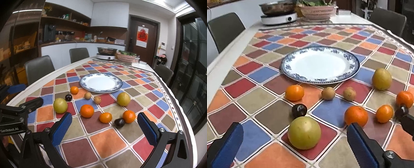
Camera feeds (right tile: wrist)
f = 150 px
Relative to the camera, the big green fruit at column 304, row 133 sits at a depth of 20 centimetres.
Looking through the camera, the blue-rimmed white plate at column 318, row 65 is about 42 centimetres away.
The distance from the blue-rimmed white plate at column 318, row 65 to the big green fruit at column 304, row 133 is 26 centimetres.
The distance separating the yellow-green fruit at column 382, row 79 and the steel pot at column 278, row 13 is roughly 79 centimetres.
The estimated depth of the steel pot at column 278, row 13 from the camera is 85 centimetres.
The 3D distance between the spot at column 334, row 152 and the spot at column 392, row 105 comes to 17 centimetres.
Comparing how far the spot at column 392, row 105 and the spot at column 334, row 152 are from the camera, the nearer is the spot at column 334, row 152.
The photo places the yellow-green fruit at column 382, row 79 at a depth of 30 centimetres.
